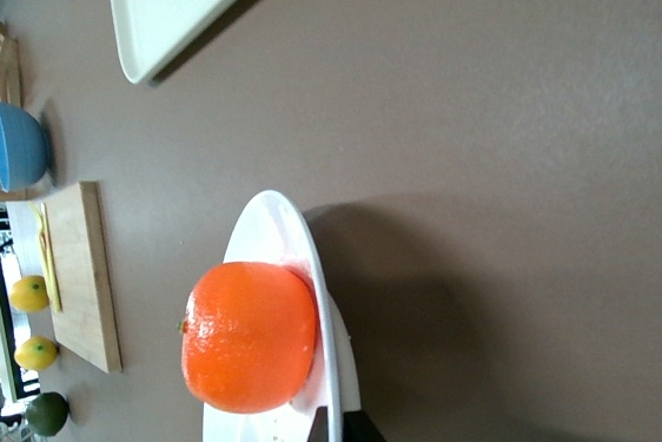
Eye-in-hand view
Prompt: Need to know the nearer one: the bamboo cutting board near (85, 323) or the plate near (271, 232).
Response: plate

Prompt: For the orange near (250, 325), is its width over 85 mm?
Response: No.

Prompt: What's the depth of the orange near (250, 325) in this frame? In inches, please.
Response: 7.2

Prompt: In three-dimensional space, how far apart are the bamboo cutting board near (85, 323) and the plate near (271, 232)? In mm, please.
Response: 523

